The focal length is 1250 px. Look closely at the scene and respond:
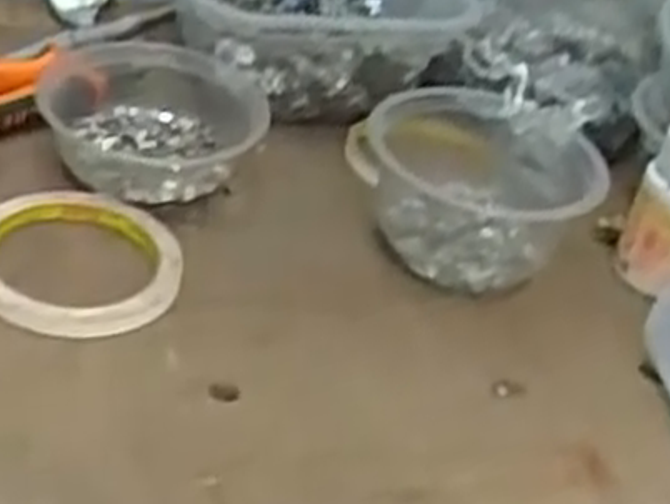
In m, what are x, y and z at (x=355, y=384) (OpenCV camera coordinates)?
(0.009, 0.056, 0.538)

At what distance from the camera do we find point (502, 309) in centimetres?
60.3

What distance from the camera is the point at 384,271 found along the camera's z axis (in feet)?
2.036

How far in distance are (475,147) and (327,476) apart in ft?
0.952

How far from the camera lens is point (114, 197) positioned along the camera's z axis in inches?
23.52

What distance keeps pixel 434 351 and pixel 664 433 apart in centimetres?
10.5

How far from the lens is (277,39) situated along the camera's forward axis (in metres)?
0.665

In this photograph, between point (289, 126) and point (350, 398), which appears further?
point (289, 126)

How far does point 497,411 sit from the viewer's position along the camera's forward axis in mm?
549

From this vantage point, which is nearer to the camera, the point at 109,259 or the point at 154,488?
the point at 154,488

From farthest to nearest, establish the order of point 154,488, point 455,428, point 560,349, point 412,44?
point 412,44, point 560,349, point 455,428, point 154,488

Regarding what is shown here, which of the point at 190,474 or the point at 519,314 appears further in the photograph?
the point at 519,314

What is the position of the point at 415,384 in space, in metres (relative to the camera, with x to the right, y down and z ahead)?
(0.035, 0.057, 0.545)

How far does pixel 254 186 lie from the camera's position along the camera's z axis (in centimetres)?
65.5

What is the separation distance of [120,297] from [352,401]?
11.1 cm

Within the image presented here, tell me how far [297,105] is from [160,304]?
0.189 meters

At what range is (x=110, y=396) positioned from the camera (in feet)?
1.648

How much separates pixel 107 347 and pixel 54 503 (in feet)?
0.296

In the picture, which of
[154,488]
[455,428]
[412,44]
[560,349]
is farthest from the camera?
[412,44]

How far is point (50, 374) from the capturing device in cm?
50.8

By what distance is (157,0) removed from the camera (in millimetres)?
767

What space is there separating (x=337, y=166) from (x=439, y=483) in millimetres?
230

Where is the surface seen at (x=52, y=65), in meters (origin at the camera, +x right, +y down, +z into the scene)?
(-0.151, -0.099, 0.657)
